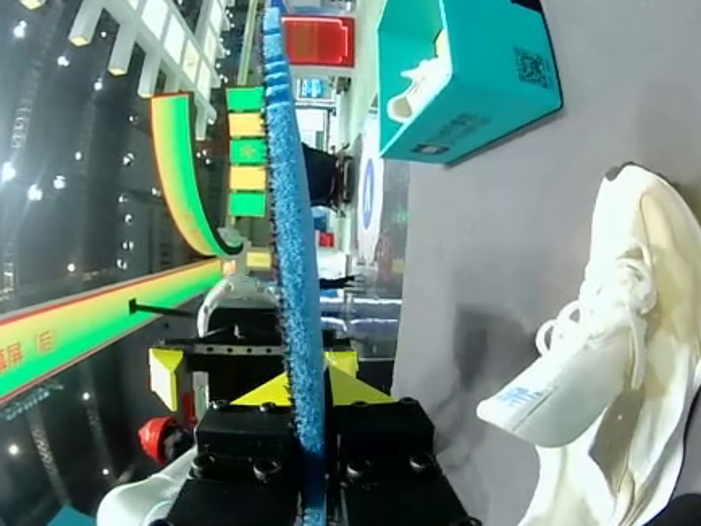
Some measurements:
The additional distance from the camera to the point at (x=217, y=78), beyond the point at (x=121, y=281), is 4.5 feet.
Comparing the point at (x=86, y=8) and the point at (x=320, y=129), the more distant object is the point at (x=320, y=129).
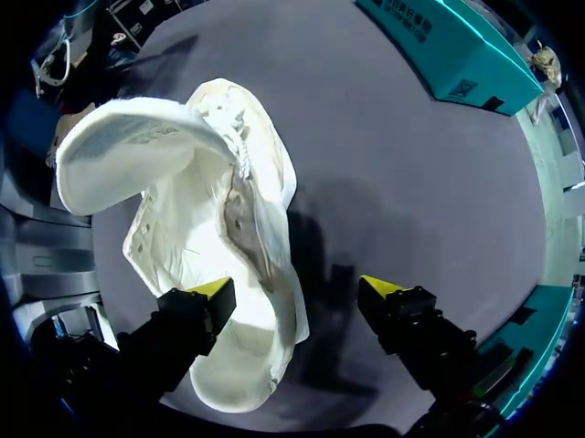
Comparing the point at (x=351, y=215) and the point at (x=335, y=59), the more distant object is the point at (x=335, y=59).
